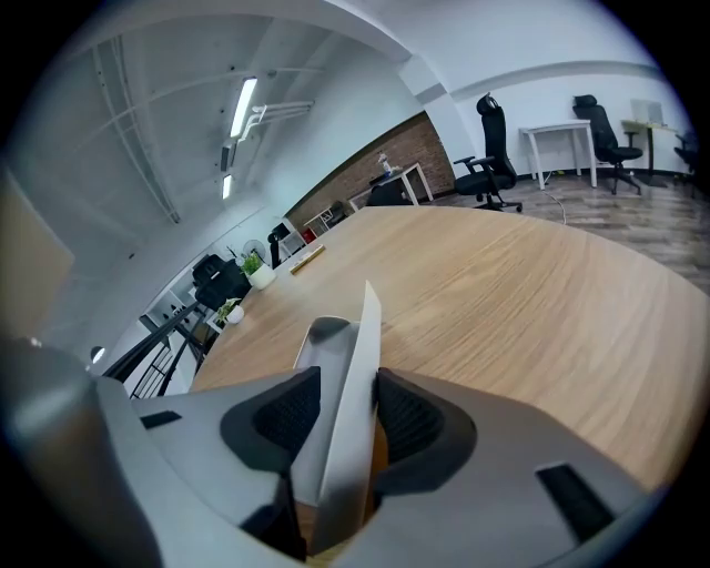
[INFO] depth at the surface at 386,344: 0.14 m
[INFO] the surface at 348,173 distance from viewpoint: 3.15 m
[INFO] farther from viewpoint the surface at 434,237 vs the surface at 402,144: the surface at 402,144
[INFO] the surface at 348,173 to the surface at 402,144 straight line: 1.28 m
